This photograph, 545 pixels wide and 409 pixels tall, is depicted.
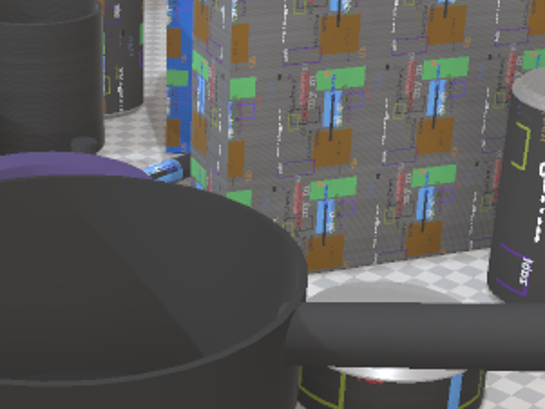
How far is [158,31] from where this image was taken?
3.565 feet

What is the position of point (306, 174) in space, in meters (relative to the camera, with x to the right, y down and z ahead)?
(0.017, -0.015, 0.646)

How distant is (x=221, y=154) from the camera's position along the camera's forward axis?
633 mm

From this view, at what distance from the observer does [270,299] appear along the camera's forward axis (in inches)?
19.64

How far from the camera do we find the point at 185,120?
32.13 inches

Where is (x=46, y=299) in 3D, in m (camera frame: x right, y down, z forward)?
(-0.096, 0.040, 0.546)

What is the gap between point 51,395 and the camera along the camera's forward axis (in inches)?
14.86

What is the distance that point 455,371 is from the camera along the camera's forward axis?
0.52m

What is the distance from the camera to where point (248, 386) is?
0.41m

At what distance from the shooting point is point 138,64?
881 mm

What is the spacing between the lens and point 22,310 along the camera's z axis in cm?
54.4
